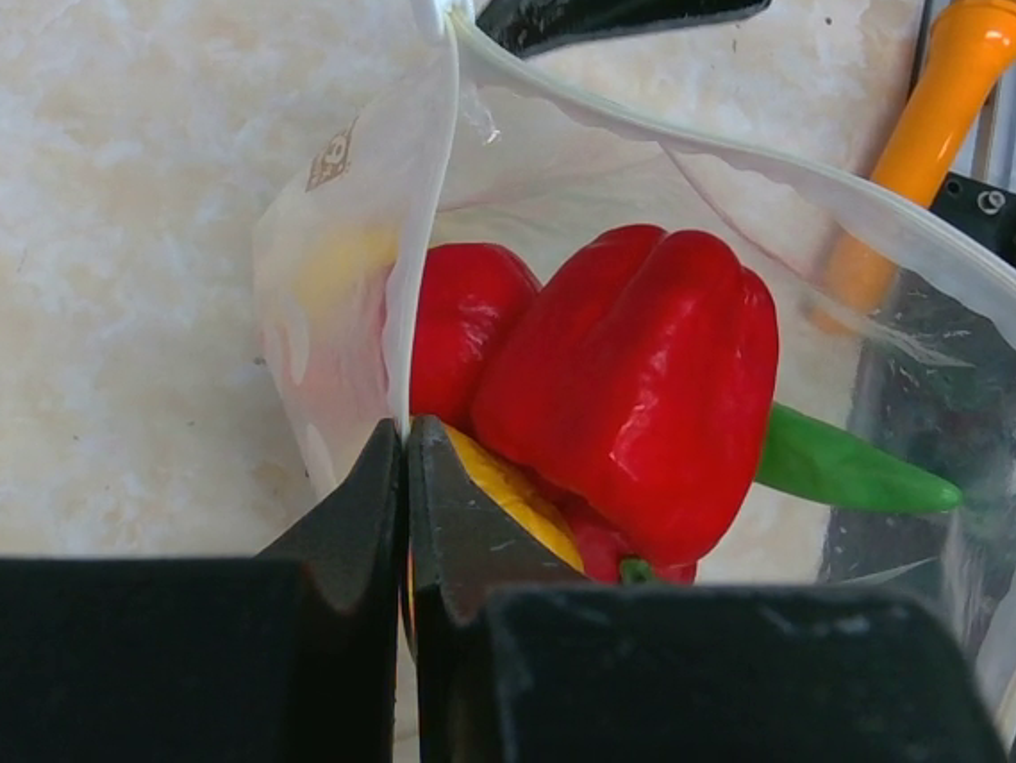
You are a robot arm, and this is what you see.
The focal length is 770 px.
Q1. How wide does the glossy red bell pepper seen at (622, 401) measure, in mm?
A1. 75 mm

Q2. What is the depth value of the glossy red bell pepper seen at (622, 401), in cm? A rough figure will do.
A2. 19 cm

